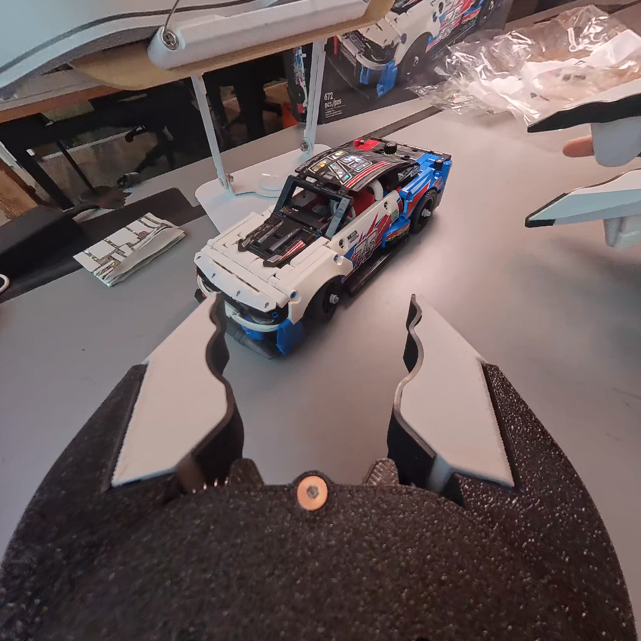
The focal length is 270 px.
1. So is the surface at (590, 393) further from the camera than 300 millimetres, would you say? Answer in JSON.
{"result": false}
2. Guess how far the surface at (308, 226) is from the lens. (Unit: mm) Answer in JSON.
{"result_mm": 227}
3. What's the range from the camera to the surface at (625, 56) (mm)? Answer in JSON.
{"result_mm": 393}
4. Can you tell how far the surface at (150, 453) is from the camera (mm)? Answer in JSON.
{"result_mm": 62}
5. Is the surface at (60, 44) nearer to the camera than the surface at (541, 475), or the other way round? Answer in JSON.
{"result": "surface at (541, 475)"}
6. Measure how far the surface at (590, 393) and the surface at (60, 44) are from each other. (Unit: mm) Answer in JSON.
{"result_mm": 417}
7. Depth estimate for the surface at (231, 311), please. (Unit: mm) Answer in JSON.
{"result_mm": 210}
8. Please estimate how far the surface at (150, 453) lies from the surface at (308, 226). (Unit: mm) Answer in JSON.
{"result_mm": 201}
